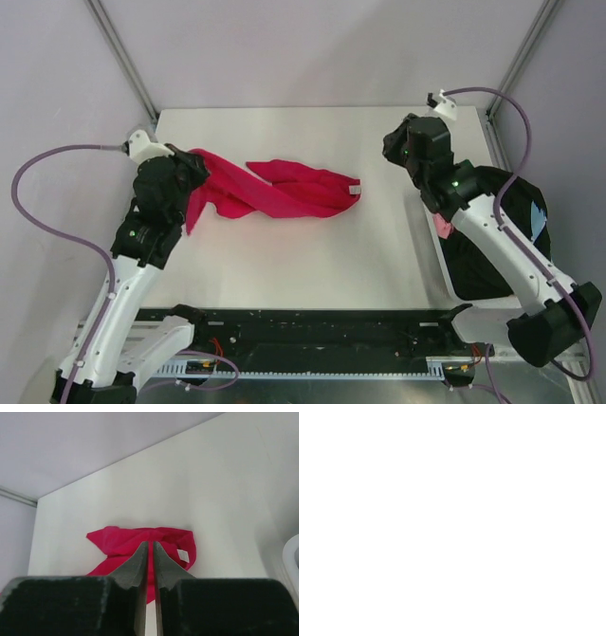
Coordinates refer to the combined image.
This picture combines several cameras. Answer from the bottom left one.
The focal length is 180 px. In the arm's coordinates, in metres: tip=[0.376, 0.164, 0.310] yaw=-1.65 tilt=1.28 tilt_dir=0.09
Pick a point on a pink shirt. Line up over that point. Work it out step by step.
Pink shirt: pixel (117, 540)
Spot straight below the gripper: (215, 570)
Gap right in the picture ≈ -0.264 m
Gap up in the picture ≈ 0.097 m
Picture right, in the arm's axes = (cos(yaw), sin(yaw)) = (cos(-1.65), sin(-1.65)) = (-0.079, -0.997)
Picture up, in the arm's axes = (-sin(yaw), cos(yaw)) = (0.997, -0.079)
Move = gap right × picture right + gap up × picture up = -0.264 × (-0.079, -0.997) + 0.097 × (0.997, -0.079) = (0.118, 0.256) m
Goal = tip + move = (0.376, 0.164) + (0.118, 0.256) = (0.494, 0.420) m
Distance to move = √(0.118² + 0.256²) = 0.282 m
Lined up before moving (within 0.02 m)? 0.282 ≥ 0.02, so no
